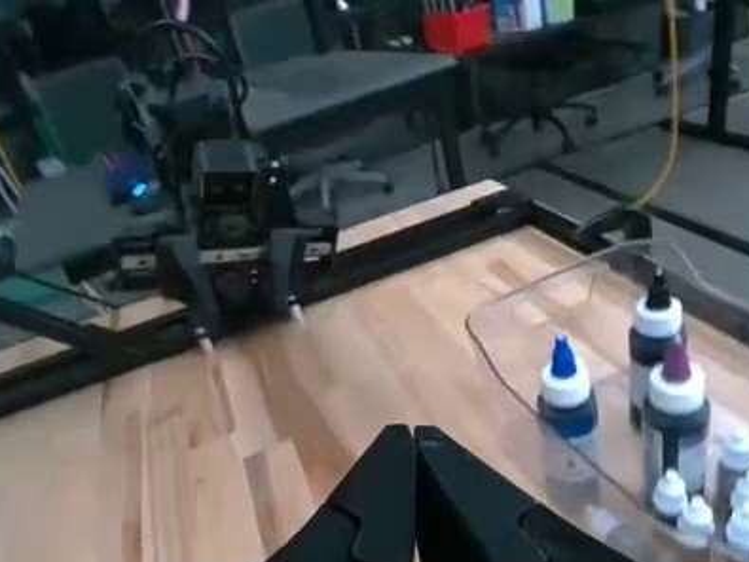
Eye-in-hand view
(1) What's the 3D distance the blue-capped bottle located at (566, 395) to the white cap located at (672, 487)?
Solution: 7 cm
